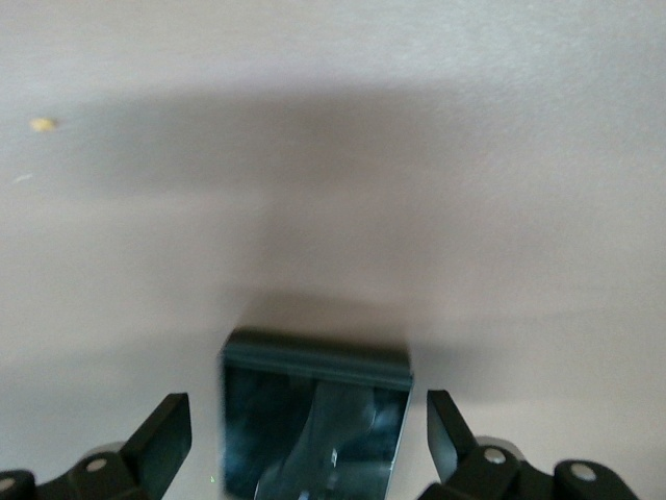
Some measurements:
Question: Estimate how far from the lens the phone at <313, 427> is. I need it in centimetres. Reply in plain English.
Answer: From the lens, the phone at <313, 427> is about 15.3 centimetres away.

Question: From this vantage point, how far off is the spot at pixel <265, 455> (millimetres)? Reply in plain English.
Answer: The camera is separated from the spot at pixel <265, 455> by 161 millimetres.

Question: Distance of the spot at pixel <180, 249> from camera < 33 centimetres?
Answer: yes

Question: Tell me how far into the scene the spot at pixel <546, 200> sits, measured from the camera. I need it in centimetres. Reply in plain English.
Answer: In this image, the depth of the spot at pixel <546, 200> is roughly 13.2 centimetres.

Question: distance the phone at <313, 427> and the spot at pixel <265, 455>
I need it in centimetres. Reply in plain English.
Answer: The real-world distance between the phone at <313, 427> and the spot at pixel <265, 455> is approximately 2.6 centimetres.

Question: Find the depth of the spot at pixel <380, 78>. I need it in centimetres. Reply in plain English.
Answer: The distance between the lens and the spot at pixel <380, 78> is 12.2 centimetres.

